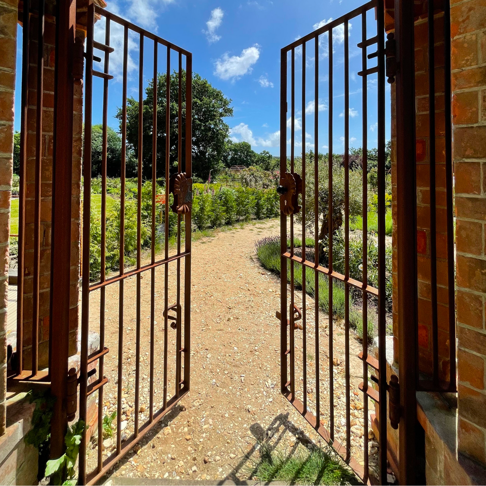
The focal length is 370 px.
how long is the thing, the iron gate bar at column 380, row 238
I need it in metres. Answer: The real-world length of the iron gate bar at column 380, row 238 comes to approximately 1.77m.
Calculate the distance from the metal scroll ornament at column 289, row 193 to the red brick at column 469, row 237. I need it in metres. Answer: The distance of the metal scroll ornament at column 289, row 193 from the red brick at column 469, row 237 is about 0.90m.
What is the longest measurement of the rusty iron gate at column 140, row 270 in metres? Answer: The length of the rusty iron gate at column 140, row 270 is about 2.15m.
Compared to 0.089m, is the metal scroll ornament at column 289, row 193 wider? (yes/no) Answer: yes
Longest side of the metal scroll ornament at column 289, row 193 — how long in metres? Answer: The estimate for the length of the metal scroll ornament at column 289, row 193 is 0.20m.
